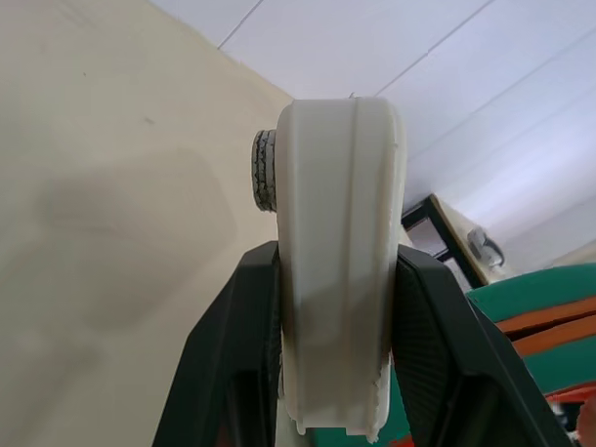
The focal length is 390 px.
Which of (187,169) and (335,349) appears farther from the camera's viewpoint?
(187,169)

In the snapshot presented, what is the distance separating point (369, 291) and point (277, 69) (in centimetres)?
48.4

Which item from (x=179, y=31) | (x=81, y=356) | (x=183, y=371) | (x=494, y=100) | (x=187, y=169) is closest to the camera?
(x=183, y=371)

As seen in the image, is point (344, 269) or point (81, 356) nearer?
point (344, 269)

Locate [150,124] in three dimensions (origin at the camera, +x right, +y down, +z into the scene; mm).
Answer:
(-106, -72, 279)

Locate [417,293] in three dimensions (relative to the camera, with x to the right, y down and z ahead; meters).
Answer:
(0.022, 0.013, 0.071)

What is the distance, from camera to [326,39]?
495 mm

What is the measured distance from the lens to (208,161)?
31.1 centimetres

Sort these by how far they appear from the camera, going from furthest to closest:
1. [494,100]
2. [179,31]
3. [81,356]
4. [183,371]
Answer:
1. [494,100]
2. [179,31]
3. [81,356]
4. [183,371]

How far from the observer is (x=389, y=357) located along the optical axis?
87 millimetres

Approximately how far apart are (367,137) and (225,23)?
0.428 meters

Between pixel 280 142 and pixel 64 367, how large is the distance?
14.3 cm

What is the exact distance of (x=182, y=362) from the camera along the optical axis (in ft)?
0.212

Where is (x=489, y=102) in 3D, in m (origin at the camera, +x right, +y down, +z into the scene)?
(0.379, -0.239, 0.750)

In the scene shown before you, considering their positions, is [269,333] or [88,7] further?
[88,7]

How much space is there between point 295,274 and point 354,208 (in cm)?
1.8

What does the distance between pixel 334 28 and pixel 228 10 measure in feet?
0.449

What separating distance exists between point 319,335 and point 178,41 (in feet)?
1.279

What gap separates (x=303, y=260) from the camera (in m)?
0.080

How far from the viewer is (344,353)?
0.279ft

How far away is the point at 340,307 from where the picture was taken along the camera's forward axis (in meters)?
0.081

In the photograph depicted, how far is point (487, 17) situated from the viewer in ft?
1.767

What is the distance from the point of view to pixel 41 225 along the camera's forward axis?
0.182 m
